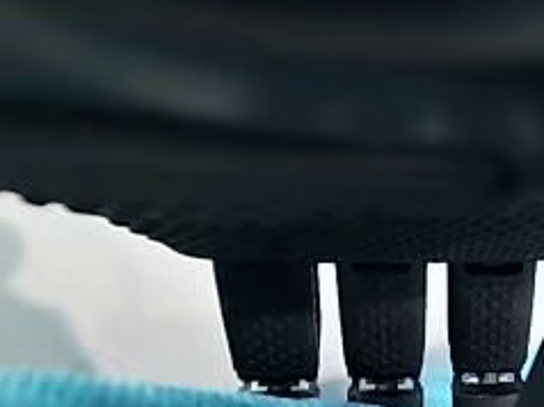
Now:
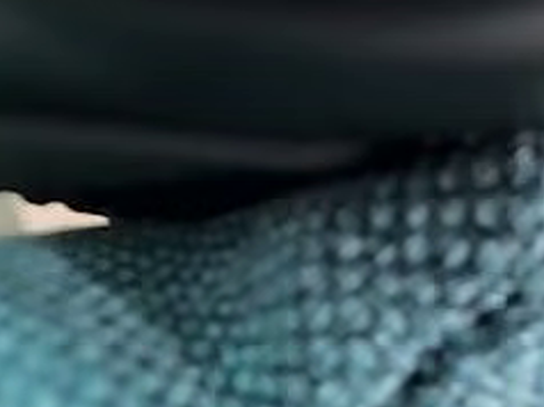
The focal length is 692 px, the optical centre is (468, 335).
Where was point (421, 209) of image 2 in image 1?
moved
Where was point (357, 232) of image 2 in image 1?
moved
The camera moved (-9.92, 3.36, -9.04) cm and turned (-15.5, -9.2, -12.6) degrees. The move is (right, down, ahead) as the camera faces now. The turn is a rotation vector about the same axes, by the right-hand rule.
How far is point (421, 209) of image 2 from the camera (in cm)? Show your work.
Same point in image 1: it moved, so can't triangulate
Depth ≈ 5.9 cm
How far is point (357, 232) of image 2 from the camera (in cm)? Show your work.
Same point in image 1: it moved, so can't triangulate
Depth ≈ 6.0 cm
